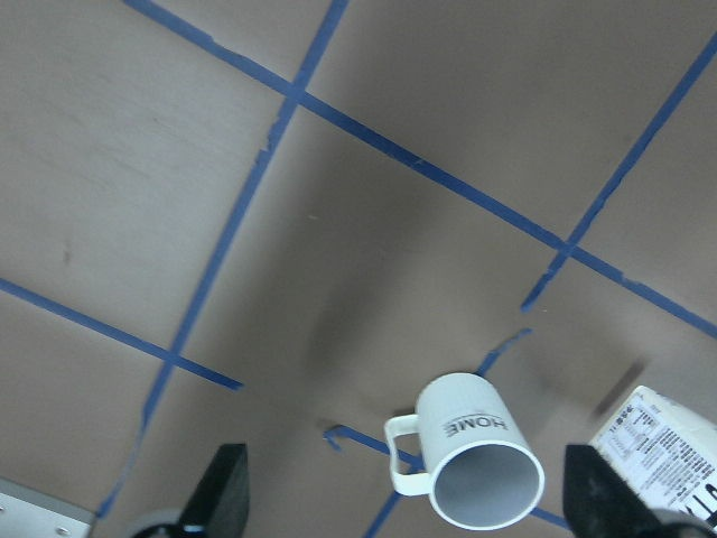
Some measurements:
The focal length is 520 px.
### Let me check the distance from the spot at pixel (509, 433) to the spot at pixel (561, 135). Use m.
0.241 metres

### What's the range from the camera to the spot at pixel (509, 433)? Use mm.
401 millimetres

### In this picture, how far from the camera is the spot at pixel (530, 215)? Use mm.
442 millimetres

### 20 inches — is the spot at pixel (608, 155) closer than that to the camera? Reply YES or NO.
YES

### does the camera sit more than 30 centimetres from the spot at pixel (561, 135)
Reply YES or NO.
YES

